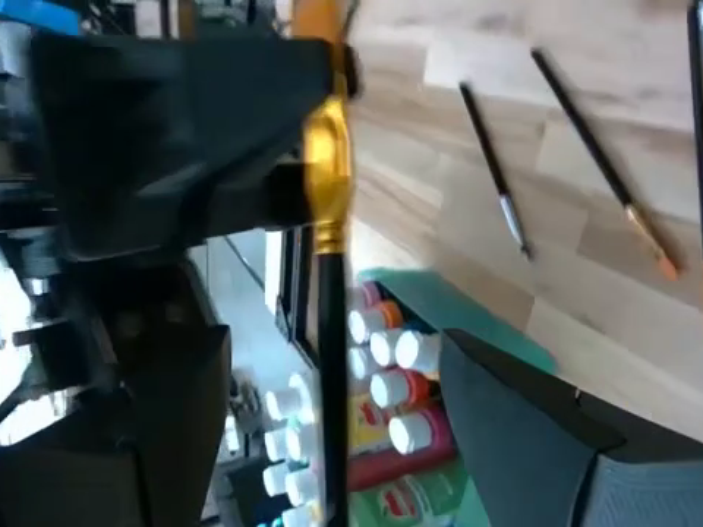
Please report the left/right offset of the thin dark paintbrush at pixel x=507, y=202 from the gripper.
14.8 centimetres to the right.

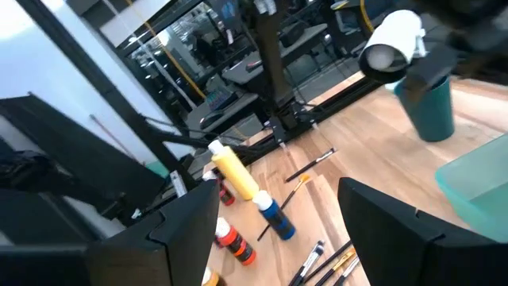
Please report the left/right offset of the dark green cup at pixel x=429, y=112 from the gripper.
26.6 centimetres to the right.

